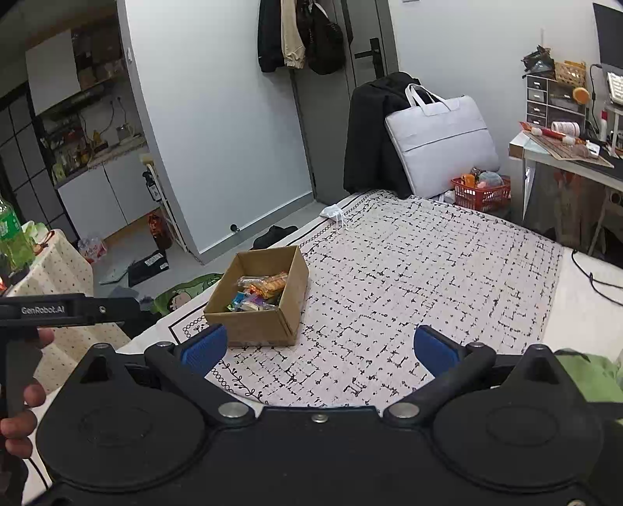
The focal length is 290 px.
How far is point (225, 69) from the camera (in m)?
1.35
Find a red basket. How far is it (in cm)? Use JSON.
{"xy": [490, 199], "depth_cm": 76.1}
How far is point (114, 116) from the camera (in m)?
2.22
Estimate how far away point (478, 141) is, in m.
0.85
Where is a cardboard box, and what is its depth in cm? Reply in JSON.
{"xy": [260, 327], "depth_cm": 50.0}
